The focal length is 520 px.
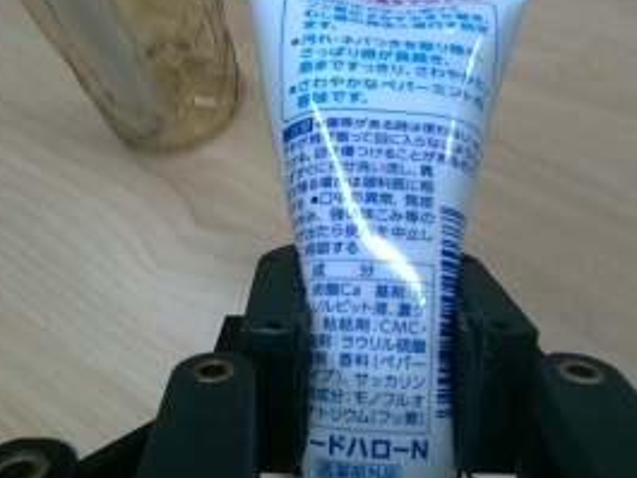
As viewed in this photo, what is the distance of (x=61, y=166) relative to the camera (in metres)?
0.262

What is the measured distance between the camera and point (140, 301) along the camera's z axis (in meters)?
0.216

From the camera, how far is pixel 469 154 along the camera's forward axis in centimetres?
8.8

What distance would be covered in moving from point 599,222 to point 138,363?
191 millimetres

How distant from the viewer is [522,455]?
7.2cm

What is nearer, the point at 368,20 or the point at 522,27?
the point at 368,20

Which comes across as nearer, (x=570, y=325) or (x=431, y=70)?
(x=431, y=70)

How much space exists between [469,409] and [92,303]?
0.184 meters

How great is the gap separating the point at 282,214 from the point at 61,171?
118mm

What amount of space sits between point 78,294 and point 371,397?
0.180m

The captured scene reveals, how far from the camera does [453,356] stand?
83 mm

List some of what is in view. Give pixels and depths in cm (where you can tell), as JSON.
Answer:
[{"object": "white toothpaste tube", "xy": [376, 135], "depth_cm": 8.5}, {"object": "amber glass cup", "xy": [135, 49]}]

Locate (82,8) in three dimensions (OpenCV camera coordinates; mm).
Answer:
(-85, -83, 190)

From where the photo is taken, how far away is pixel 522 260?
0.205 meters

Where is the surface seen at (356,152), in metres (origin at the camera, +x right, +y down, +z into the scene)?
(0.006, -0.014, 0.084)

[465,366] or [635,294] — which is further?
[635,294]

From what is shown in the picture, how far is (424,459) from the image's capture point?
0.078 meters

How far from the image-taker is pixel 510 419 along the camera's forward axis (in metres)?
0.075
